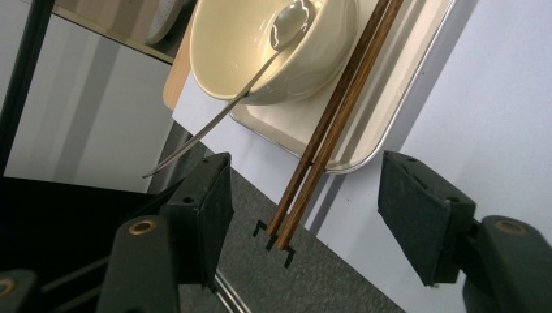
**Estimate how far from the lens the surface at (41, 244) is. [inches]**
About 35.7 inches from the camera.

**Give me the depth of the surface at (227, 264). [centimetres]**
Somewhere near 113.0 centimetres.

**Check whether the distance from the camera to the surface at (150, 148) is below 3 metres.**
yes

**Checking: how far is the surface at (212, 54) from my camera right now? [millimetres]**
The camera is 208 millimetres from the surface at (212, 54).

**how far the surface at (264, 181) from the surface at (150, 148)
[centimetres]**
I'd say 131.6 centimetres.

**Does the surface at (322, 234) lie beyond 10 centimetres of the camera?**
yes

